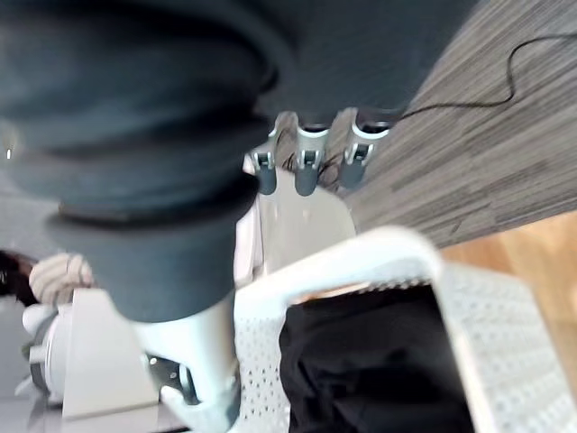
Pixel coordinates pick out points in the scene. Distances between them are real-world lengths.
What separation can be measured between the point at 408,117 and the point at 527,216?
1.342 ft

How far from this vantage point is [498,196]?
61.3 cm

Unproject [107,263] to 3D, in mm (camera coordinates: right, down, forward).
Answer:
(-44, 9, 69)

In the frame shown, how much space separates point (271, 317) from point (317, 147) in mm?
249

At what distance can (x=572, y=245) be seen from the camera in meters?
0.184

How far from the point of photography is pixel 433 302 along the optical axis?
0.205 meters

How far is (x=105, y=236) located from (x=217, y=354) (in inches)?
3.13

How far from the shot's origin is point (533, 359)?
6.93 inches

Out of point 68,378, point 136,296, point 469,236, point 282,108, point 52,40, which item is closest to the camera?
point 52,40

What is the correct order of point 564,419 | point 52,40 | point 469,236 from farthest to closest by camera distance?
point 469,236, point 564,419, point 52,40

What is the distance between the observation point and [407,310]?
21.3 cm

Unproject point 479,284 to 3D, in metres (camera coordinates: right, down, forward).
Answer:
(0.127, 0.036, 0.174)

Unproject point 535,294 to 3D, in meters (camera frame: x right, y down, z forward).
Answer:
(0.185, 0.048, 0.194)

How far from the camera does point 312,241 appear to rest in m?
0.806

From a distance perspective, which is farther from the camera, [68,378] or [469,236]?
[469,236]

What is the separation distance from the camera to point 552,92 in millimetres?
537

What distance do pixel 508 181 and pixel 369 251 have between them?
602 mm

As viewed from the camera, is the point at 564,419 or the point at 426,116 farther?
the point at 426,116

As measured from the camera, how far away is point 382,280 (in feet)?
0.713

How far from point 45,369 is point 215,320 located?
0.529 m

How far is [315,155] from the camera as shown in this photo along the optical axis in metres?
0.156

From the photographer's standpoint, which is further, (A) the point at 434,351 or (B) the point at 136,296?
(A) the point at 434,351

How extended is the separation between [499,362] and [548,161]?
2.020ft
